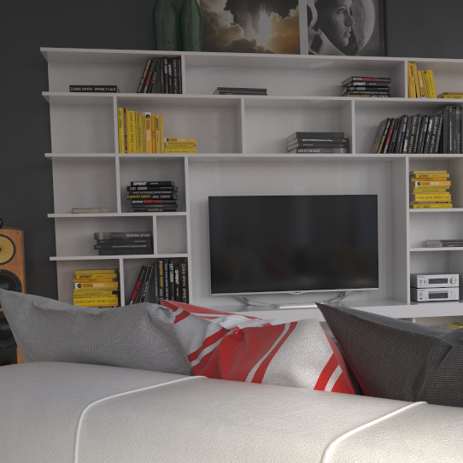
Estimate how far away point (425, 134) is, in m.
4.932
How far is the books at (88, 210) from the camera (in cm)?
458.6
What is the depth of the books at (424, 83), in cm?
490.2
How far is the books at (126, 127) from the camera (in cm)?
460.6
